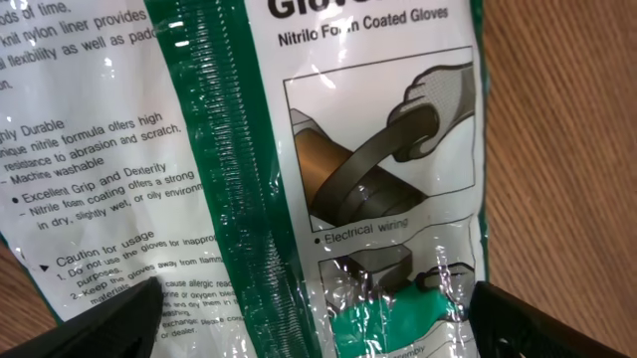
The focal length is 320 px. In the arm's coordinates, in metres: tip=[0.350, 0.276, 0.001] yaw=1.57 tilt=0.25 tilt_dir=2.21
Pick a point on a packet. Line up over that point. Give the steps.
Packet: at (297, 138)
Spot straight below the gripper: (314, 296)
Error right in the picture ≈ -0.005 m
Error up in the picture ≈ 0.047 m
Picture right, in the arm's axes = (cos(yaw), sin(yaw)) = (cos(1.57), sin(1.57)) = (0.001, 1.000)
Picture up, in the arm's axes = (-sin(yaw), cos(yaw)) = (-1.000, 0.001)
Move = error right × picture right + error up × picture up = -0.005 × (0.001, 1.000) + 0.047 × (-1.000, 0.001) = (-0.047, -0.005) m
Goal = tip + move = (0.350, 0.276) + (-0.047, -0.005) = (0.303, 0.271) m
Length of the move = √((-0.047)² + (-0.005)²) = 0.047 m
Already lined up (within 0.02 m)? 0.047 ≥ 0.02, so no
